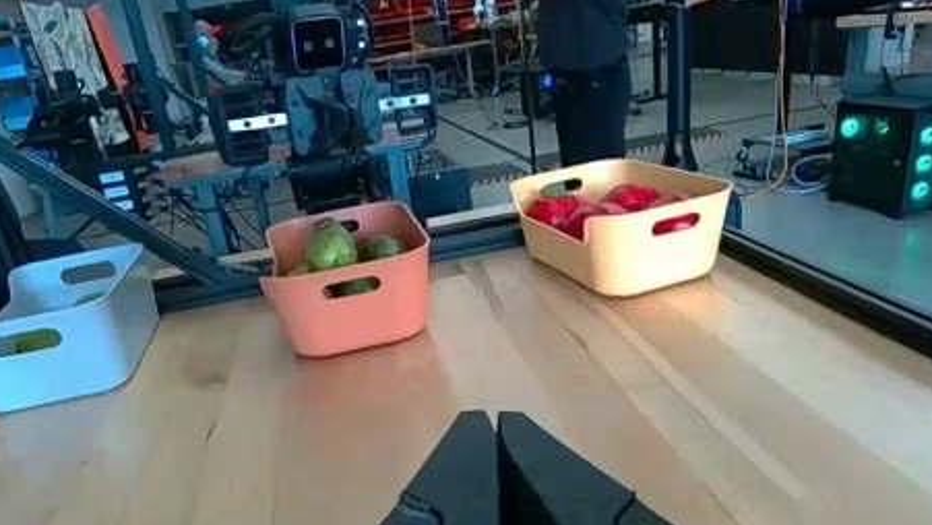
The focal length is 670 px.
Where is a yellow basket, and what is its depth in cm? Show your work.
Location: (637, 255)
Edge pixels: (528, 246), (727, 206)
Apparent span = sqrt((727 - 528)^2 + (246 - 206)^2) = 203 px
Real span: about 19.2 cm
Depth = focal length * real span / apparent span = 670 * 19.2 / 203 = 63.4 cm
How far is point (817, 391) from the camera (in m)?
0.42
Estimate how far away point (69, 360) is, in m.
0.56
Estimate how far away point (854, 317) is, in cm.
49.4
